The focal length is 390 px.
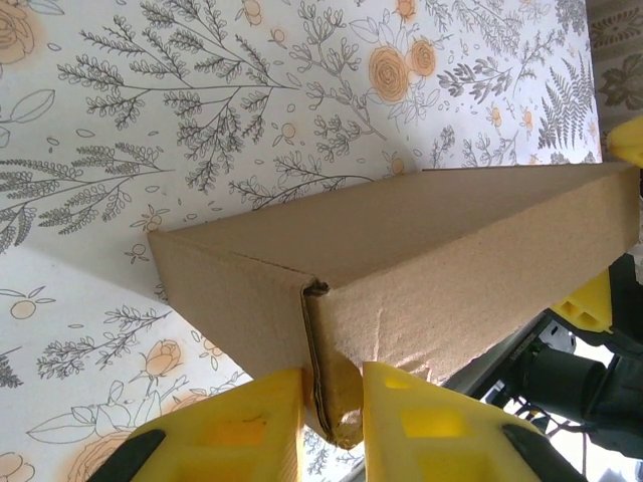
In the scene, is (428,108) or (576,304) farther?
(428,108)

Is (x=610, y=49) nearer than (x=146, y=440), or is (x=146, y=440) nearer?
(x=146, y=440)

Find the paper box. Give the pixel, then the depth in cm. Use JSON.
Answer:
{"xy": [402, 261], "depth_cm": 9.8}

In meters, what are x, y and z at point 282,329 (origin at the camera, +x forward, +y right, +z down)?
(0.098, -0.011, 0.022)

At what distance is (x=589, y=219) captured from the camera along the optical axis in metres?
0.161

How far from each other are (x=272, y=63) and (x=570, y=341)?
45.0 centimetres

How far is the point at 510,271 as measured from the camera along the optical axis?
0.130m

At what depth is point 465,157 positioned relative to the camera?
33.9cm

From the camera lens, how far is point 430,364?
0.111 metres

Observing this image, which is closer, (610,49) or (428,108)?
(428,108)

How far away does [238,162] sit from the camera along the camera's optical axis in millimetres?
220

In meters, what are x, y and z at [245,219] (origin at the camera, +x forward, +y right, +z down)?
(0.192, -0.039, -0.011)

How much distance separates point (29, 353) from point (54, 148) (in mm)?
91

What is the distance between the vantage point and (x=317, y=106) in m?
0.248

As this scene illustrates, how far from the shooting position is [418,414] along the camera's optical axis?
0.071 metres

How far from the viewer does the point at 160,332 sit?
0.657ft

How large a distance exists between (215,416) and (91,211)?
14.7 centimetres

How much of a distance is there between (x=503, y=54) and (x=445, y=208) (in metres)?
0.292
